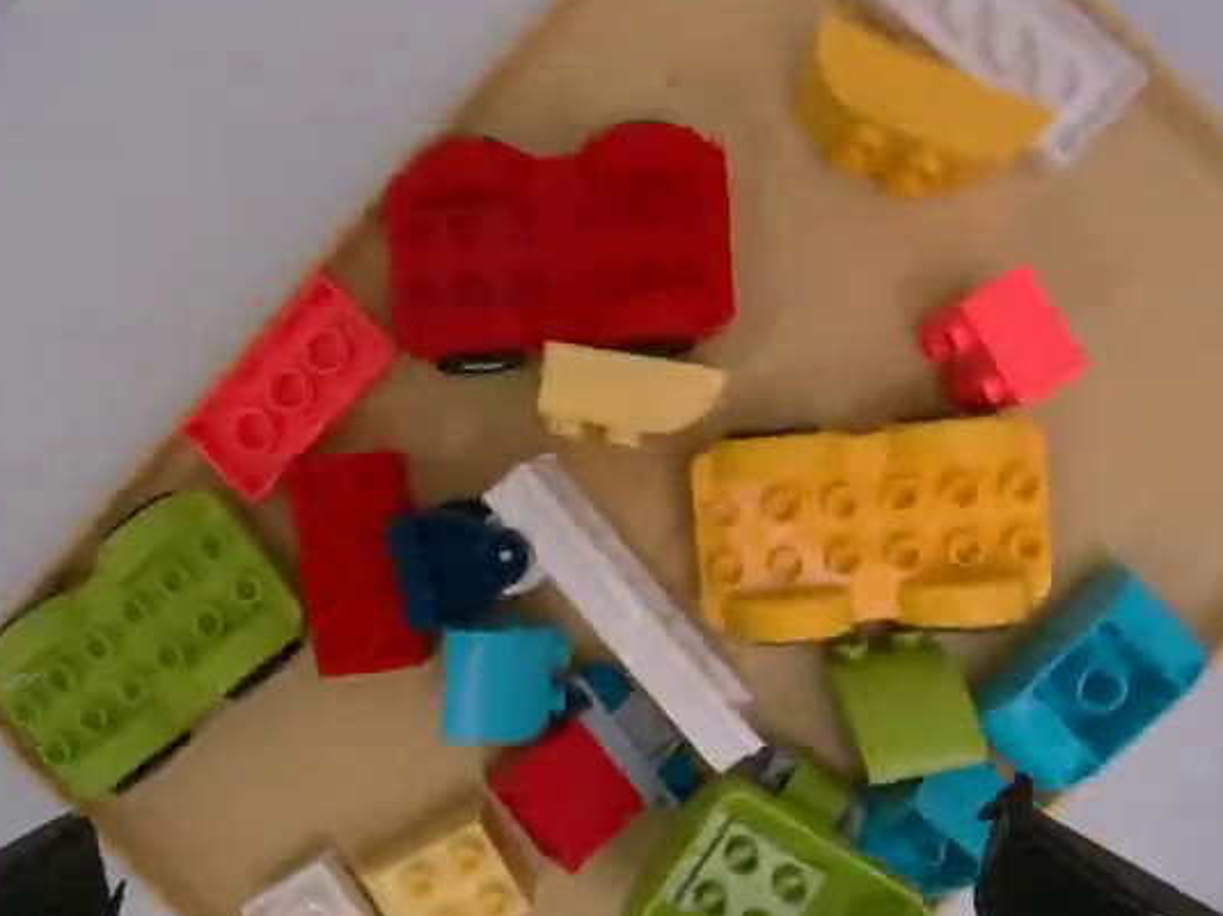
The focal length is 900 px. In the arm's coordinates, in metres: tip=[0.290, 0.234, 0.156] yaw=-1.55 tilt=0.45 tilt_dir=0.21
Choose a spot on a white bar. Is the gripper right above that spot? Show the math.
White bar: pixel (621, 612)
Where the gripper would land: (596, 641)
Offset right in the picture ≈ 0.008 m
Offset up in the picture ≈ 0.013 m
Picture right, in the arm's axes = (cos(yaw), sin(yaw)) = (cos(-1.55), sin(-1.55)) = (0.021, -1.000)
Picture up, in the arm's axes = (-sin(yaw), cos(yaw)) = (1.000, 0.021)
Move = offset right × picture right + offset up × picture up = 0.008 × (0.021, -1.000) + 0.013 × (1.000, 0.021) = (0.013, -0.008) m
New position = tip + move = (0.290, 0.234) + (0.013, -0.008) = (0.303, 0.226) m
Distance to move = √(0.013² + (-0.008)²) = 0.015 m
Lined up (within 0.02 m)? 0.015 < 0.02, so yes
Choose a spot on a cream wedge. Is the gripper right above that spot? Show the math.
Cream wedge: pixel (626, 395)
Where the gripper would land: (596, 641)
Offset right in the picture ≈ 0.010 m
Offset up in the picture ≈ 0.071 m
Picture right, in the arm's axes = (cos(yaw), sin(yaw)) = (cos(-1.55), sin(-1.55)) = (0.021, -1.000)
Picture up, in the arm's axes = (-sin(yaw), cos(yaw)) = (1.000, 0.021)
Move = offset right × picture right + offset up × picture up = 0.010 × (0.021, -1.000) + 0.071 × (1.000, 0.021) = (0.071, -0.009) m
New position = tip + move = (0.290, 0.234) + (0.071, -0.009) = (0.361, 0.225) m
Distance to move = √(0.071² + (-0.009)²) = 0.072 m
Lined up (within 0.02 m)? 0.072 ≥ 0.02, so no
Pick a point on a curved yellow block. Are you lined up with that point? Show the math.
Curved yellow block: pixel (910, 104)
Where the gripper would land: (596, 641)
Offset right in the picture ≈ 0.084 m
Offset up in the picture ≈ 0.144 m
Picture right, in the arm's axes = (cos(yaw), sin(yaw)) = (cos(-1.55), sin(-1.55)) = (0.021, -1.000)
Picture up, in the arm's axes = (-sin(yaw), cos(yaw)) = (1.000, 0.021)
Move = offset right × picture right + offset up × picture up = 0.084 × (0.021, -1.000) + 0.144 × (1.000, 0.021) = (0.146, -0.081) m
New position = tip + move = (0.290, 0.234) + (0.146, -0.081) = (0.436, 0.153) m
Distance to move = √(0.146² + (-0.081)²) = 0.167 m
Lined up (within 0.02 m)? 0.167 ≥ 0.02, so no
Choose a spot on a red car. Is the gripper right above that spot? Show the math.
Red car: pixel (562, 239)
Where the gripper would land: (596, 641)
Offset right in the picture ≈ -0.007 m
Offset up in the picture ≈ 0.113 m
Picture right, in the arm's axes = (cos(yaw), sin(yaw)) = (cos(-1.55), sin(-1.55)) = (0.021, -1.000)
Picture up, in the arm's axes = (-sin(yaw), cos(yaw)) = (1.000, 0.021)
Move = offset right × picture right + offset up × picture up = -0.007 × (0.021, -1.000) + 0.113 × (1.000, 0.021) = (0.113, 0.009) m
New position = tip + move = (0.290, 0.234) + (0.113, 0.009) = (0.403, 0.243) m
Distance to move = √(0.113² + 0.009²) = 0.113 m
Lined up (within 0.02 m)? 0.113 ≥ 0.02, so no
